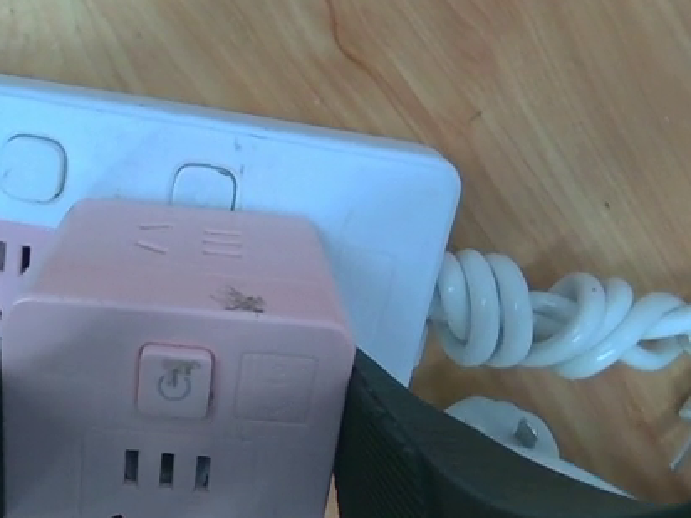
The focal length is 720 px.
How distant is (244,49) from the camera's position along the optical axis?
19.7cm

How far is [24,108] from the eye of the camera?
159 mm

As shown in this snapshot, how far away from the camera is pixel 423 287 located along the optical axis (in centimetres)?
18.5

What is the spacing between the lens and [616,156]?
0.723ft

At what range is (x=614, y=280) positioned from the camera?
22.1cm

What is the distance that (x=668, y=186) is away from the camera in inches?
8.85

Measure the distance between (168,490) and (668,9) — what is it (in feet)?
0.59

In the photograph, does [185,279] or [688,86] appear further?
[688,86]

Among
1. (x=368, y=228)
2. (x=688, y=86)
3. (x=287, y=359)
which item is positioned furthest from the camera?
(x=688, y=86)

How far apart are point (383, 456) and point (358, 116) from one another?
126 mm

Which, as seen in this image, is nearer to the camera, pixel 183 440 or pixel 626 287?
pixel 183 440

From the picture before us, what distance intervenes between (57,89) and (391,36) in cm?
9.2

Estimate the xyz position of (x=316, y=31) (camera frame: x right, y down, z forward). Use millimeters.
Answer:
(-9, -62, 199)

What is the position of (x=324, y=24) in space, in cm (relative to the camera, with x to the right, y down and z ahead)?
(-0.6, -6.4, 19.9)

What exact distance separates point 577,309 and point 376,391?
11.3 cm

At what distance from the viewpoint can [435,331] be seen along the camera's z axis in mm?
211

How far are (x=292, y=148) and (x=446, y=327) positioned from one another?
0.223ft

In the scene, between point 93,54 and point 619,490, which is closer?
point 93,54

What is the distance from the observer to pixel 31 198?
0.540ft

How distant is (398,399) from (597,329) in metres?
0.12

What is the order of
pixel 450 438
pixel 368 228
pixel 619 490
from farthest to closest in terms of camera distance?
pixel 619 490, pixel 368 228, pixel 450 438

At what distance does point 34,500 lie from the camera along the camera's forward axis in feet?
0.39

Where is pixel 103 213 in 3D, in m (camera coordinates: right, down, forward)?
(-0.054, -0.010, 0.155)
